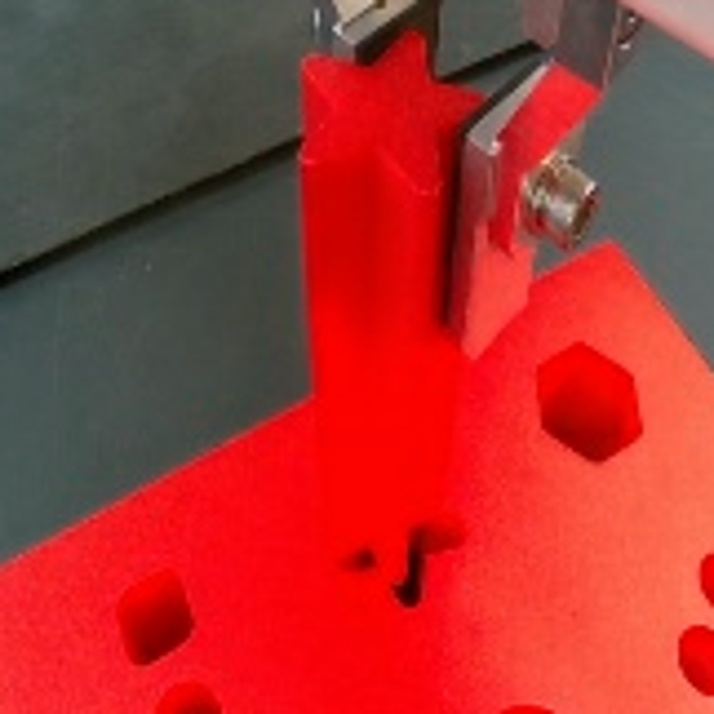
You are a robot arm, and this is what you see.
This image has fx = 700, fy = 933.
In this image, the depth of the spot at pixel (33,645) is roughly 18.3 cm.
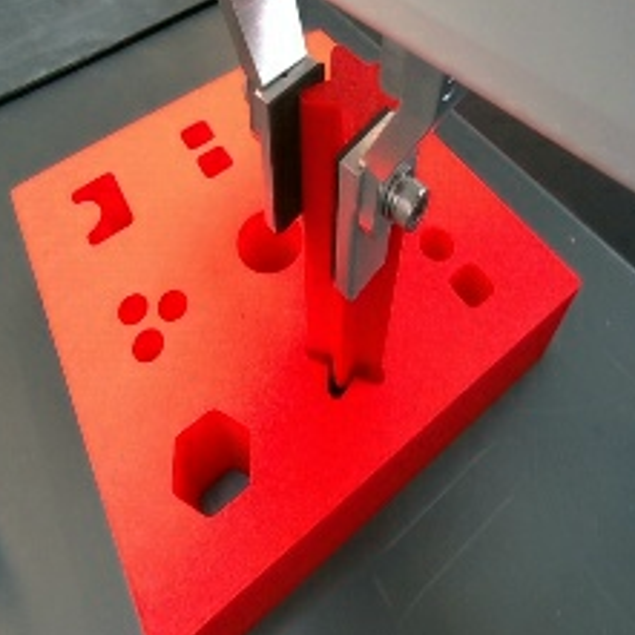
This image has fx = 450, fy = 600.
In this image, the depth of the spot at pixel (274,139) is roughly 13.3 cm.
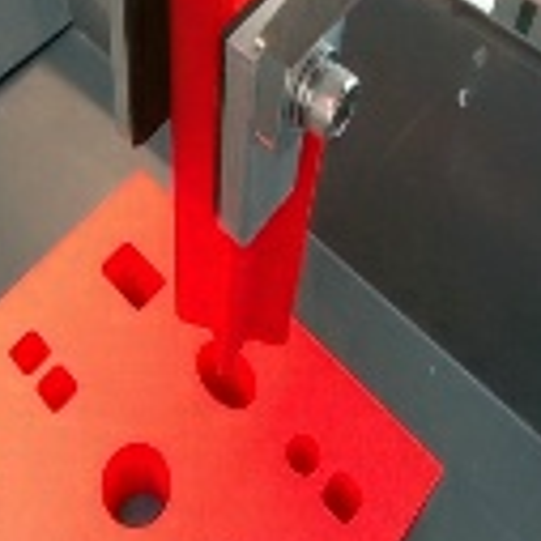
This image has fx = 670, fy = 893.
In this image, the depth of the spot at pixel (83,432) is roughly 34.3 cm.
